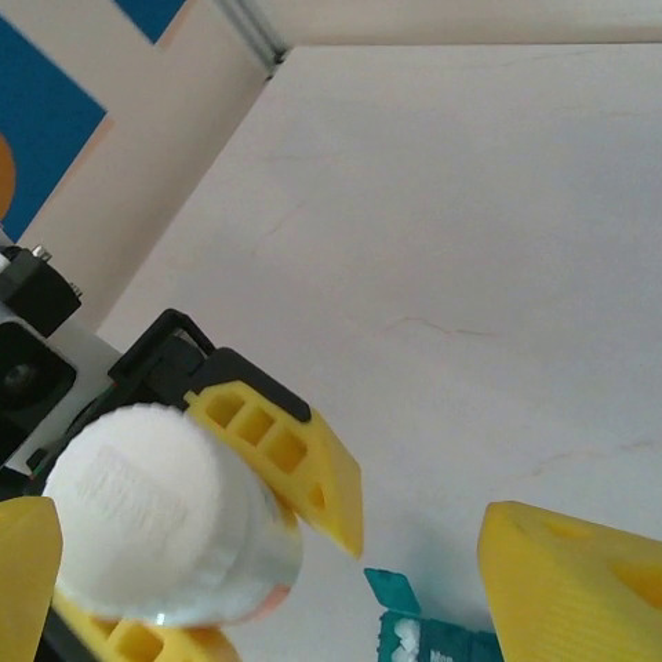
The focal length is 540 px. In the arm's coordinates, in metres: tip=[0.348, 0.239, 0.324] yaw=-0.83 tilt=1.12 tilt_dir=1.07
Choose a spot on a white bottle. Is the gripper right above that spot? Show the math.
White bottle: at (162, 517)
Spot straight below the gripper: (562, 625)
Error right in the picture ≈ -0.022 m
Error up in the picture ≈ 0.003 m
Picture right, in the arm's axes = (cos(yaw), sin(yaw)) = (cos(-0.83), sin(-0.83)) = (0.675, -0.738)
Picture up, in the arm's axes = (-sin(yaw), cos(yaw)) = (0.738, 0.675)
Move = error right * picture right + error up * picture up = -0.022 * (0.675, -0.738) + 0.003 * (0.738, 0.675) = (-0.013, 0.018) m
Target = tip + move = (0.348, 0.239) + (-0.013, 0.018) = (0.335, 0.257) m
Distance to move = sqrt((-0.013)^2 + 0.018^2) = 0.022 m
Lined up (within 0.02 m)? 0.022 >= 0.02, so no
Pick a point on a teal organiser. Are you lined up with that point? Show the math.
Teal organiser: at (430, 639)
Spot straight below the gripper: (562, 625)
Error right in the picture ≈ -0.071 m
Error up in the picture ≈ -0.007 m
Picture right, in the arm's axes = (cos(yaw), sin(yaw)) = (cos(-0.83), sin(-0.83)) = (0.675, -0.738)
Picture up, in the arm's axes = (-sin(yaw), cos(yaw)) = (0.738, 0.675)
Move = error right * picture right + error up * picture up = -0.071 * (0.675, -0.738) + (-0.007) * (0.738, 0.675) = (-0.053, 0.048) m
Target = tip + move = (0.348, 0.239) + (-0.053, 0.048) = (0.295, 0.287) m
Distance to move = sqrt((-0.053)^2 + 0.048^2) = 0.072 m
Lined up (within 0.02 m)? 0.072 >= 0.02, so no
